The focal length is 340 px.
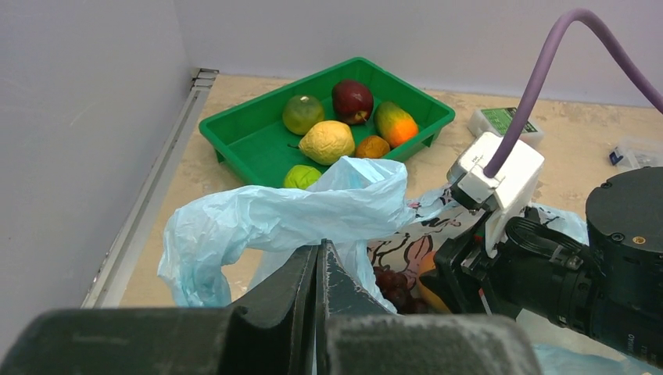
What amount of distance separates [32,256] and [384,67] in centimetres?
67.1

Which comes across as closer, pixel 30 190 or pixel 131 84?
pixel 30 190

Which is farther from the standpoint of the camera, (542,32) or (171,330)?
(542,32)

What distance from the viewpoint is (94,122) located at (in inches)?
17.03

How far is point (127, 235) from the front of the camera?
466 millimetres

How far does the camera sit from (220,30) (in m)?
0.679

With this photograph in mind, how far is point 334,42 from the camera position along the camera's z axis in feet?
2.290

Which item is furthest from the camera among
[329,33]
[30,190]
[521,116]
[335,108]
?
[329,33]

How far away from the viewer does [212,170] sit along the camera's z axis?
0.535m

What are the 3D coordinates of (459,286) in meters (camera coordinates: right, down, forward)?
(0.089, 0.070, 0.244)

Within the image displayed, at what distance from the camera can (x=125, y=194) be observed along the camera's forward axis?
506mm

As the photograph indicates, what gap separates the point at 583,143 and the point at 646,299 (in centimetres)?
63.6

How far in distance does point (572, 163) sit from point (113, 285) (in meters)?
0.771

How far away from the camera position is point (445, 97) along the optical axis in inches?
29.12

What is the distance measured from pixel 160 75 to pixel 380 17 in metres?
0.430

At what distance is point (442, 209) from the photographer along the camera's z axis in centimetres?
23.5

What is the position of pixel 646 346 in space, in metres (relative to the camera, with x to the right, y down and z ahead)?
(0.167, 0.084, 0.179)
